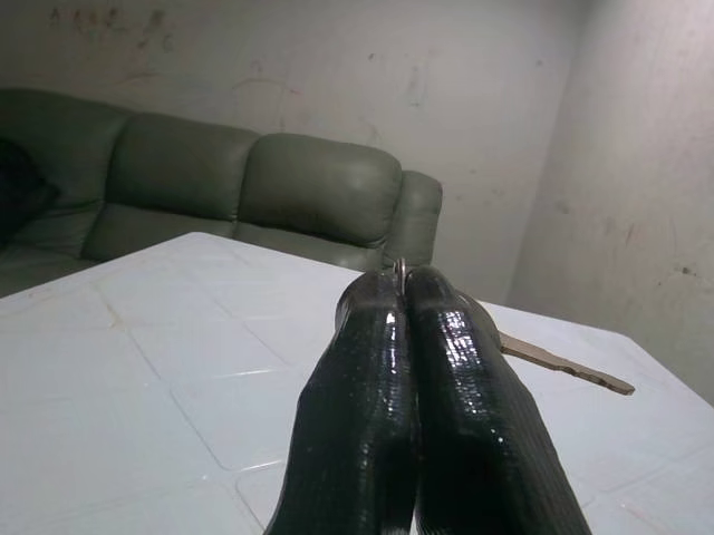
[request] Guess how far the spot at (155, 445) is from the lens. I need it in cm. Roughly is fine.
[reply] 29 centimetres
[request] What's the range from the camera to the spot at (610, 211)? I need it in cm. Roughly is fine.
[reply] 107 centimetres
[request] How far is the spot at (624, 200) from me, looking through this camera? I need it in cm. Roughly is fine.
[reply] 102 centimetres
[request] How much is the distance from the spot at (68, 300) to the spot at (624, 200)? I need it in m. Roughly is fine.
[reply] 1.07 metres
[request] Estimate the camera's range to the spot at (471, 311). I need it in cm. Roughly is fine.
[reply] 8 centimetres
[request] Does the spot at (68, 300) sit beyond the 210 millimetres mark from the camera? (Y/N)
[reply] Y
